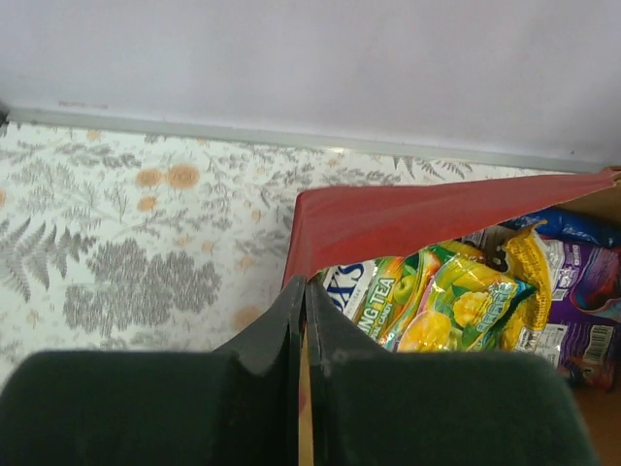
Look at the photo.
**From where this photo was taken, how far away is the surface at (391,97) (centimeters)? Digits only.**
48.0

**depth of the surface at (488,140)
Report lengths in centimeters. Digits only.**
54.5

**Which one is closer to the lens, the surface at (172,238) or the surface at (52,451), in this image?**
surface at (52,451)

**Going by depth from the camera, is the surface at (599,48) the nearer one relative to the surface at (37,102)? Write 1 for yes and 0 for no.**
1

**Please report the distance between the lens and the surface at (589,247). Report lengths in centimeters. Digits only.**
28.4

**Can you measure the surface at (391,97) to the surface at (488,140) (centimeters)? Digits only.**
17.2

